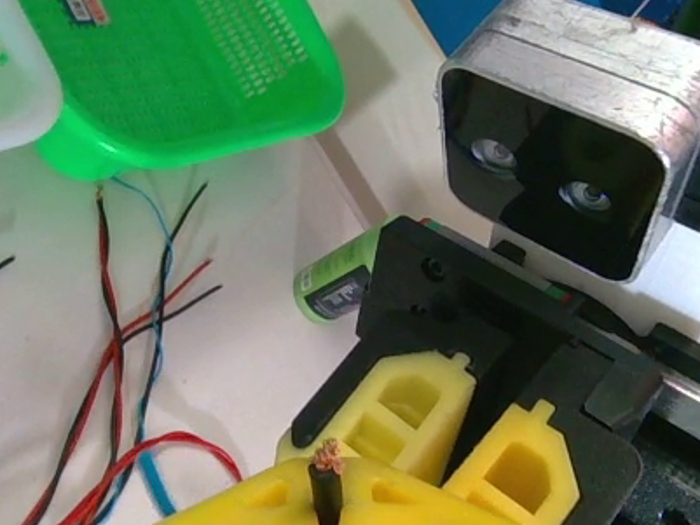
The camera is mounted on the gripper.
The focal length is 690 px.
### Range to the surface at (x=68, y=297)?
42.3 centimetres

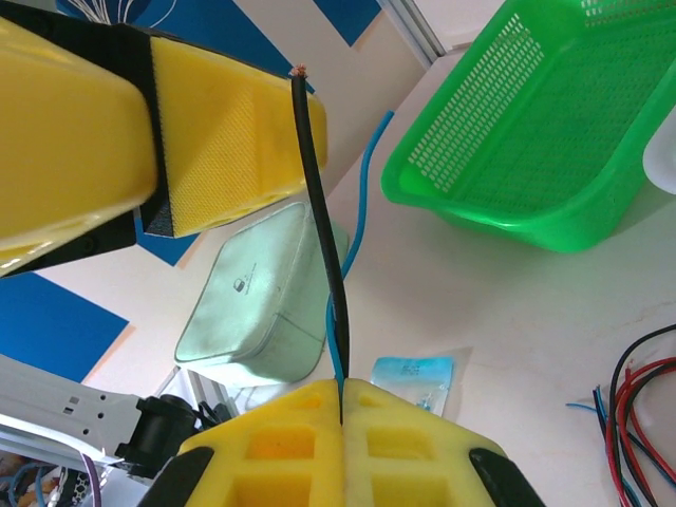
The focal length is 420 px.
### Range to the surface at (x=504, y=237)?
43.9 centimetres

